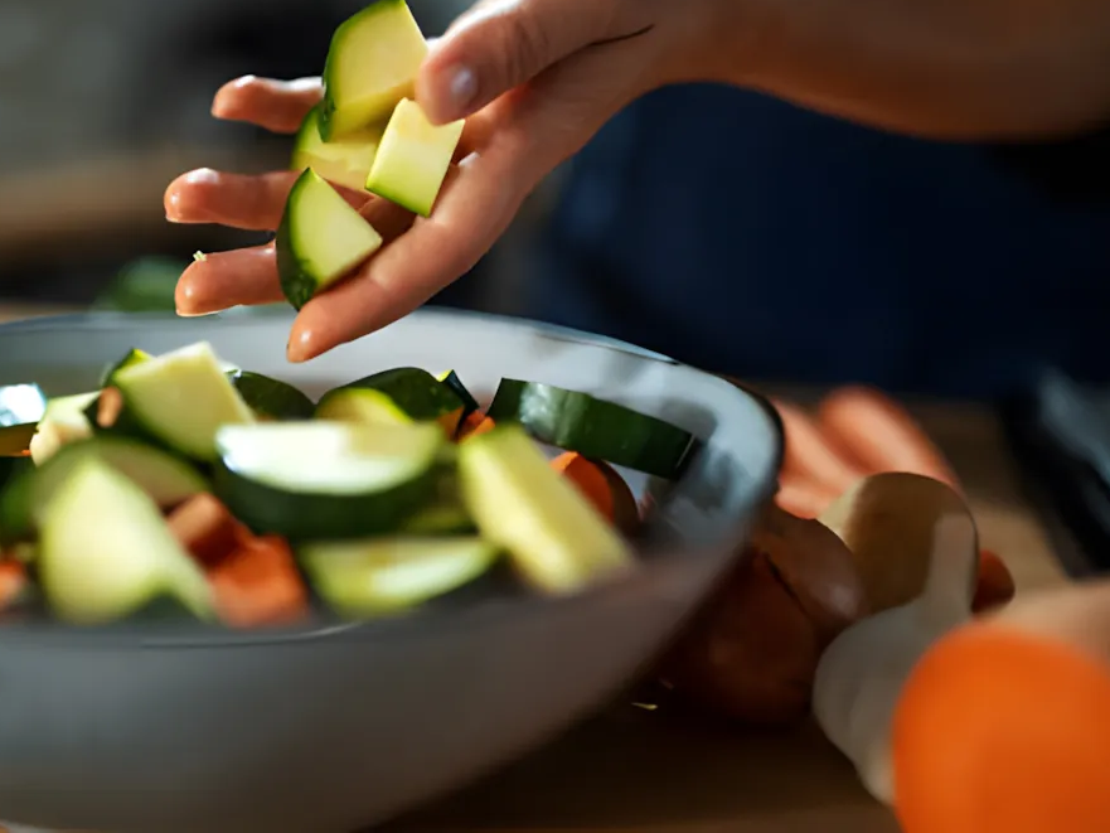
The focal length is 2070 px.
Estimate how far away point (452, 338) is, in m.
0.63
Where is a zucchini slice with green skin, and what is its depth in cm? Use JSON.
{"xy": [328, 478], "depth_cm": 48.5}
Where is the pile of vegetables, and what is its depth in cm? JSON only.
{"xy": [204, 497], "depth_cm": 49.5}
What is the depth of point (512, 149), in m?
0.60
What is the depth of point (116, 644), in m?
0.42
